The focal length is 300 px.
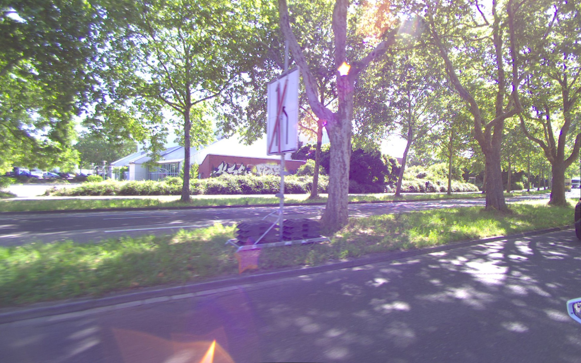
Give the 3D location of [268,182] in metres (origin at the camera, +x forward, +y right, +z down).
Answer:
(29.90, -2.40, -0.10)

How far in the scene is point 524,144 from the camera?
129ft

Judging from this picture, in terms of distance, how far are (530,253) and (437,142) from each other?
36.1 m

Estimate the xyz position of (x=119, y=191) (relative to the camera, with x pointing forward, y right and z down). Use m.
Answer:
(22.38, -12.99, 0.56)

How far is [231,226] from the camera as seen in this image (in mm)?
7185

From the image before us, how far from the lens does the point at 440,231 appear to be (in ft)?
24.7

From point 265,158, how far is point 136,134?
1693cm

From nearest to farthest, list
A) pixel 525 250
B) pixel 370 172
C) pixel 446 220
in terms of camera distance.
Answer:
1. pixel 525 250
2. pixel 446 220
3. pixel 370 172

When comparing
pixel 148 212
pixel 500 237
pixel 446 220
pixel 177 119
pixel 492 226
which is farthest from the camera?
pixel 177 119

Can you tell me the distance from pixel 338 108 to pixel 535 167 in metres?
86.4

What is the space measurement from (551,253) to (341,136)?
5.23m

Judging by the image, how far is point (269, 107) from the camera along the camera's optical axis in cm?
655

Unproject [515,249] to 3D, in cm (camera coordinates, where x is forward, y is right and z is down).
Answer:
(655, 490, 138)

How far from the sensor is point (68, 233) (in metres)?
6.95

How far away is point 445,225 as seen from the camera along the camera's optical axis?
8475 mm

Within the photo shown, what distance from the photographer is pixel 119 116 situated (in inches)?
817

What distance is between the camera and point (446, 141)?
3702 cm

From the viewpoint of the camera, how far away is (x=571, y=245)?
712 cm

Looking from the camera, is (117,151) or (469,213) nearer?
(469,213)

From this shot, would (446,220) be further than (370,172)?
No

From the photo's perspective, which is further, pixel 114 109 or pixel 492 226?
pixel 114 109

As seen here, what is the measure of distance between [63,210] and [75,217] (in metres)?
3.03

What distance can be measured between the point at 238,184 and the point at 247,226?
73.9ft
